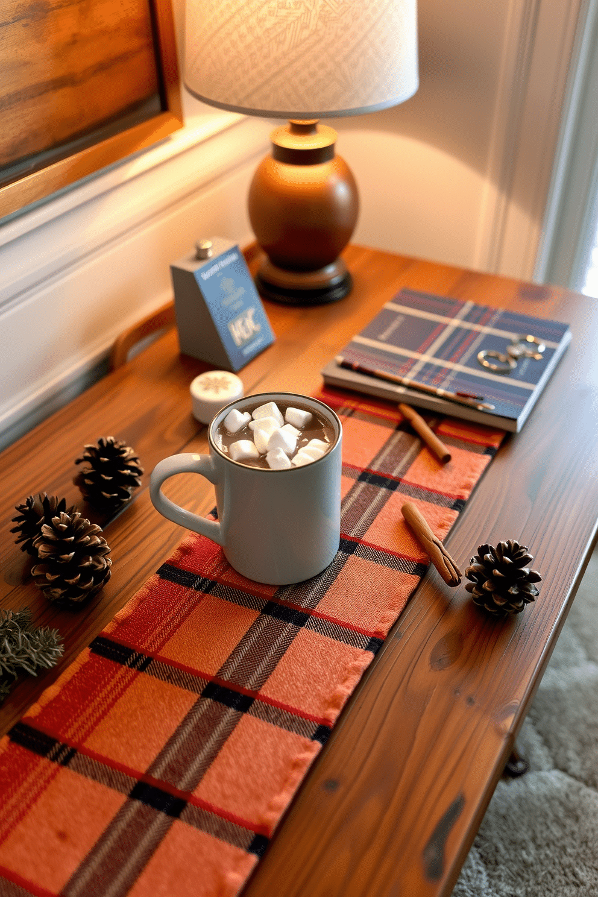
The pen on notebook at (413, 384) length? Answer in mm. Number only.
139

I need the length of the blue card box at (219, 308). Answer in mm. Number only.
117

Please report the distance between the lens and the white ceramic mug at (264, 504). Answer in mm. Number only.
764

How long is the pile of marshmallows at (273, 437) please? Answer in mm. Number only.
74

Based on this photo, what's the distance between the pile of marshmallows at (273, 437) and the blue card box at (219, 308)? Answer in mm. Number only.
248

